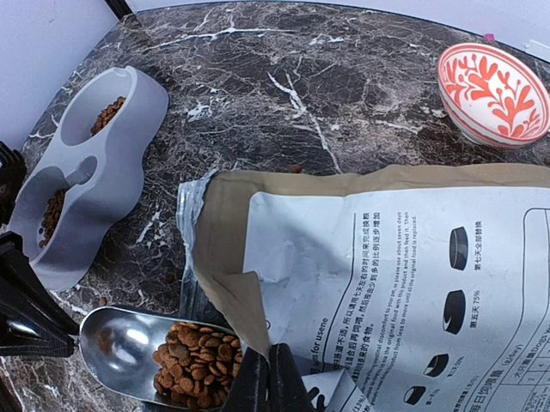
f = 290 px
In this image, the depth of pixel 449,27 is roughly 29.7 centimetres.
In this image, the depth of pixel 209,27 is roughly 39.6 centimetres.
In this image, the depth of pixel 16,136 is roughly 42.5 centimetres.
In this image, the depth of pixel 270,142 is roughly 28.1 centimetres.
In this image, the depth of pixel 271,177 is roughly 16.3 centimetres.
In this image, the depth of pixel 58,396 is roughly 22.7 centimetres.
